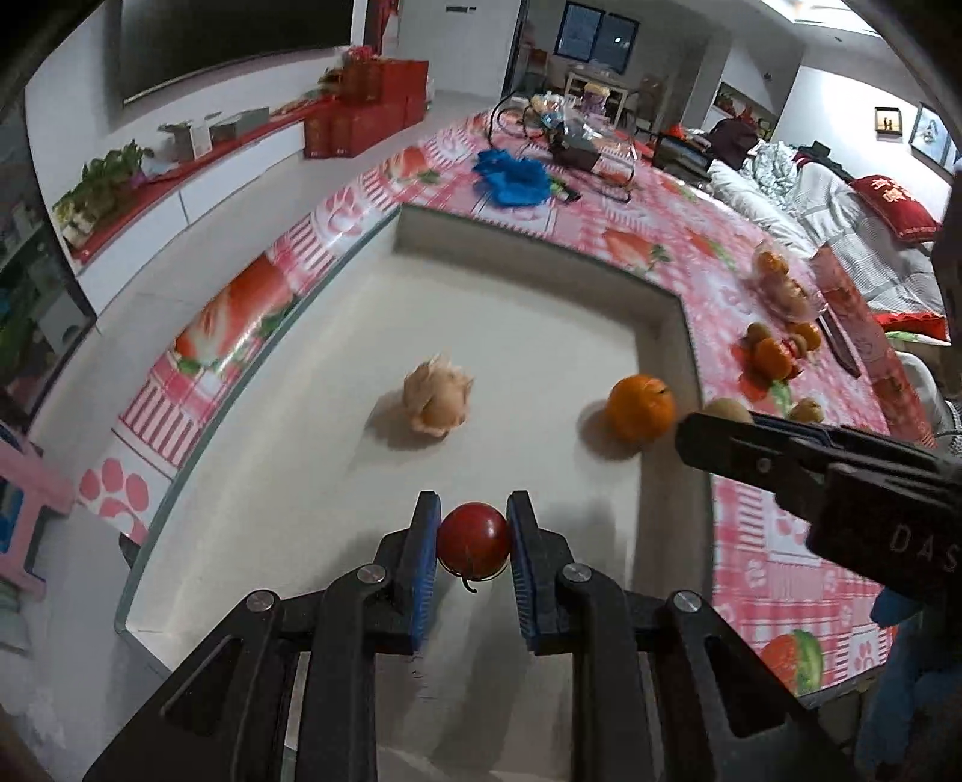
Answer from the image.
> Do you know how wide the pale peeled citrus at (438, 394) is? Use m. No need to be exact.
For the pale peeled citrus at (438, 394), the width is 0.03 m.
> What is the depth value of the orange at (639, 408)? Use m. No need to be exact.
From where the picture was taken, the orange at (639, 408) is about 0.17 m away.
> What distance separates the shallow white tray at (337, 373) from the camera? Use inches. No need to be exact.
The shallow white tray at (337, 373) has a depth from the camera of 7 in.
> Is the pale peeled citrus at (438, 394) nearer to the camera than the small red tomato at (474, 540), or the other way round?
Of the two, the small red tomato at (474, 540) and the pale peeled citrus at (438, 394), the one nearest the camera is the small red tomato.
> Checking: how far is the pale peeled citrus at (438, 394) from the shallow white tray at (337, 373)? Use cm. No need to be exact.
Taking depth into account, the pale peeled citrus at (438, 394) and the shallow white tray at (337, 373) are 6 cm apart.
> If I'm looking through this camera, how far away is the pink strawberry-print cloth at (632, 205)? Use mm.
The pink strawberry-print cloth at (632, 205) lies at roughly 395 mm from the camera.
